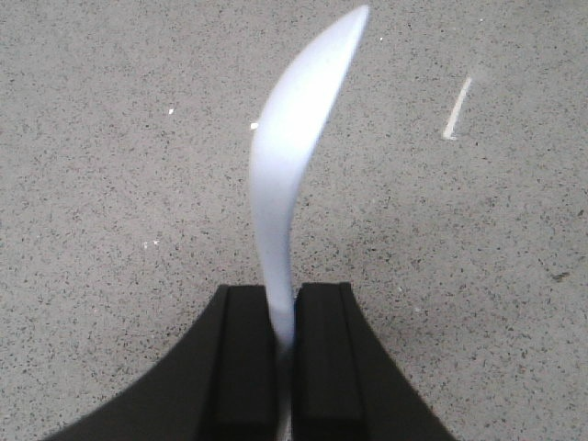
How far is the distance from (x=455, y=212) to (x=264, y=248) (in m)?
0.297

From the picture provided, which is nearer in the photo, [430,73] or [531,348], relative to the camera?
[531,348]

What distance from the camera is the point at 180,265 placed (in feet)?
1.186

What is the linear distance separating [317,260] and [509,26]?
0.290 metres

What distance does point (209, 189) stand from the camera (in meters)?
0.384

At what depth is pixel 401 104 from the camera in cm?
40.5

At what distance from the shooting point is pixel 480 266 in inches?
13.67

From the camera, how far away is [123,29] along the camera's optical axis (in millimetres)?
455

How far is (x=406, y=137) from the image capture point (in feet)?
1.287

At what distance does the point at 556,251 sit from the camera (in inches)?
13.70

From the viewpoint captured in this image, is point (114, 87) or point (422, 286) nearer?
point (422, 286)

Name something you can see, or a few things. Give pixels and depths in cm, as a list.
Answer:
- spoon (288, 165): 9.8 cm

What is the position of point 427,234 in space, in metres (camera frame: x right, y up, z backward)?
(0.114, -0.026, -0.359)

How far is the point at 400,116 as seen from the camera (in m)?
0.400

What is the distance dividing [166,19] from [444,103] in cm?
28.1

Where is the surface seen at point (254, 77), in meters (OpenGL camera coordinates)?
(-0.028, 0.117, -0.425)

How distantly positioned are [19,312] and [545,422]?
388 millimetres

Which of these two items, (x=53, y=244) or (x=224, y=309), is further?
(x=53, y=244)
